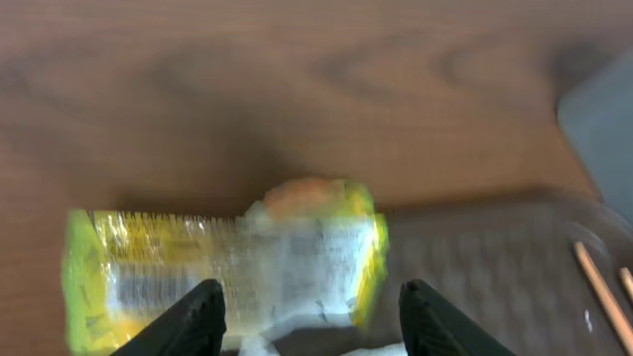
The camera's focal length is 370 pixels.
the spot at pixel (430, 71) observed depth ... 273 mm.
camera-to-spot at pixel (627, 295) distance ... 211 mm.
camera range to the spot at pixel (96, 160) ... 197 mm.
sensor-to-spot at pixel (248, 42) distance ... 254 mm.
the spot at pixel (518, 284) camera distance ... 205 mm.
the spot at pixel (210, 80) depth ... 234 mm.
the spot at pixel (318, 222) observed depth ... 161 mm.
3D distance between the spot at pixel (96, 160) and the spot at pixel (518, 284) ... 243 mm.
